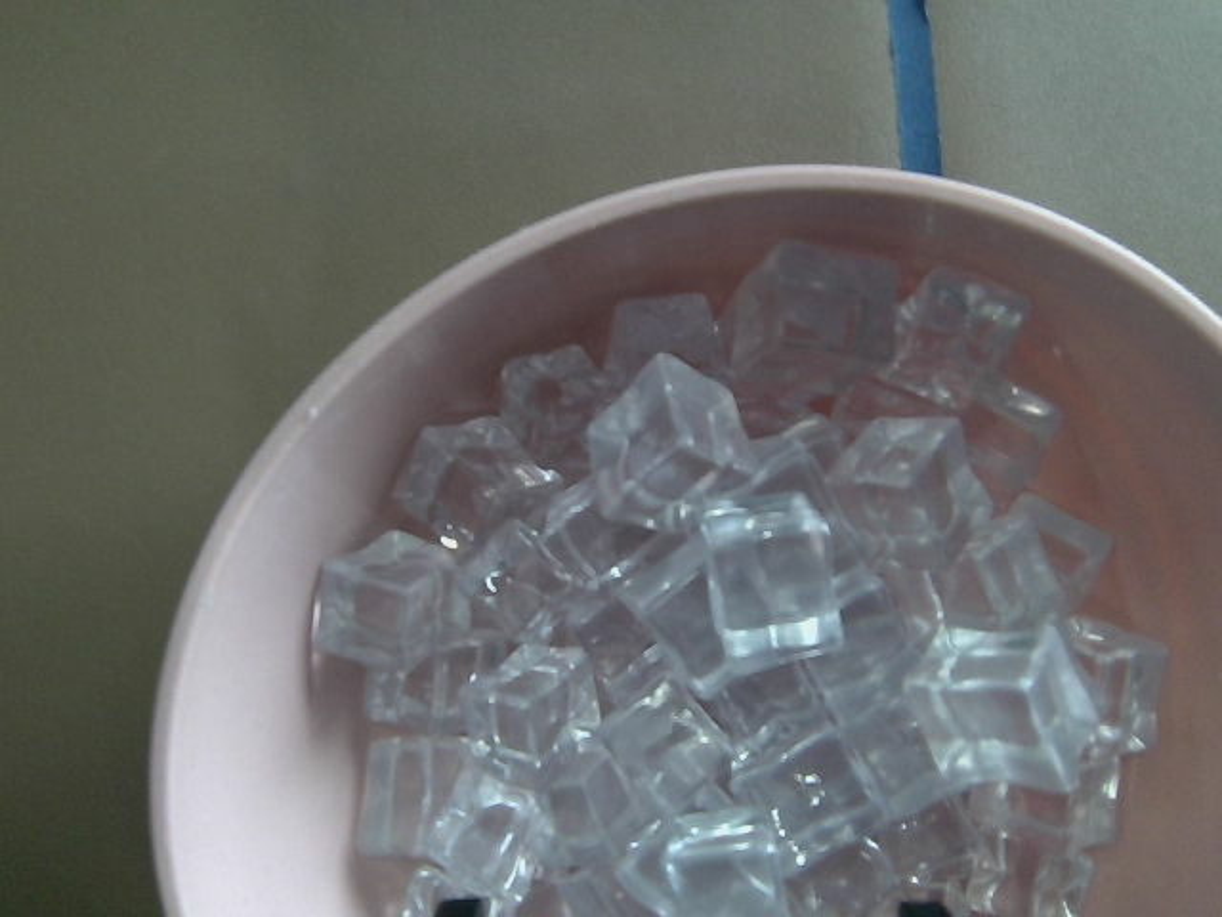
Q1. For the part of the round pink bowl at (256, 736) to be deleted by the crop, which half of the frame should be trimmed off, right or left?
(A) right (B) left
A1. (B)

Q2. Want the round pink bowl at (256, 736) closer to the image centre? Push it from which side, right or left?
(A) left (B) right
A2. (A)

